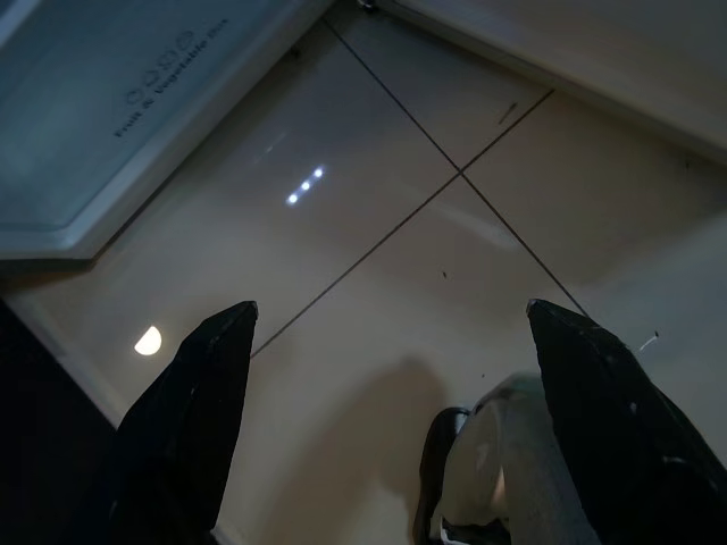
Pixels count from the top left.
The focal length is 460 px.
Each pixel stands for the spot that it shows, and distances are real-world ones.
How long would a straight line from point (379, 372) to point (518, 151) be? No need to be exact. Tell me briefly. -> Straight-line distance, point (379, 372) to point (518, 151): 34 centimeters.
Ranking point (76, 90) and point (444, 204) by distance from the camera, which comes out farther? Answer in a sentence. -> Measured from the camera, the farther of point (76, 90) and point (444, 204) is point (444, 204).
how far away is point (543, 292) from point (76, 90)
No need to be exact. Answer in a sentence. -> The distance of point (76, 90) from point (543, 292) is about 57 centimeters.
